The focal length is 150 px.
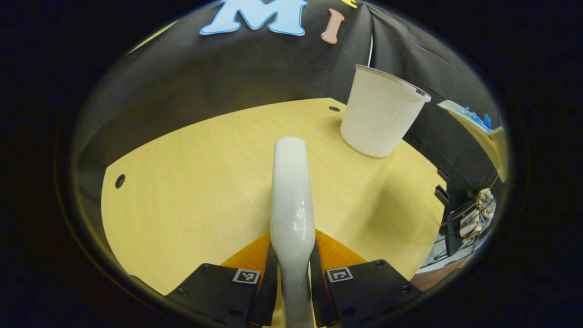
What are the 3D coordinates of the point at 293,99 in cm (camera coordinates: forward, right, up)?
(68.6, 0.7, 39.4)

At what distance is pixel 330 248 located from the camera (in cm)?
10.3

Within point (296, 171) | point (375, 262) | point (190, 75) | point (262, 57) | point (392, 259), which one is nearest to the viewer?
point (375, 262)

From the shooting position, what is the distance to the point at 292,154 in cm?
15.1

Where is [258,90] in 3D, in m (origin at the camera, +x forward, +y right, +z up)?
(0.514, -0.135, 0.354)

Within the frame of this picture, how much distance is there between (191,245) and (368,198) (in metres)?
0.39

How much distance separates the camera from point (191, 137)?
374mm

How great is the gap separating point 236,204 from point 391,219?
34.7cm

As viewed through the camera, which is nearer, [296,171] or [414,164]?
[296,171]

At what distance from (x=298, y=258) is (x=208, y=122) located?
0.54 m

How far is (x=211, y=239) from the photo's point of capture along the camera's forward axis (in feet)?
0.63

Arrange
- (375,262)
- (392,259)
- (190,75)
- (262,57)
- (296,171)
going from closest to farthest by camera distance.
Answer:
(375,262) < (296,171) < (392,259) < (190,75) < (262,57)

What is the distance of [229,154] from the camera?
1.139 feet

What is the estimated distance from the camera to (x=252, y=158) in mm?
348

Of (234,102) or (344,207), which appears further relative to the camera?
(234,102)

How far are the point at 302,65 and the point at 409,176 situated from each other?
68.9cm

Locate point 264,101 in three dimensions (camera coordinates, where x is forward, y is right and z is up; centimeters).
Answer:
(57.9, -11.9, 32.6)

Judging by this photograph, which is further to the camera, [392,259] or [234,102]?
[234,102]

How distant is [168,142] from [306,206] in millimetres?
485

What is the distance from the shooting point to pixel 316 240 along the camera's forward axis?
0.12m

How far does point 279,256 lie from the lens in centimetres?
9.8

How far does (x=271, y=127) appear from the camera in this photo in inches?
18.35

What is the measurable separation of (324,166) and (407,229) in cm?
29.9
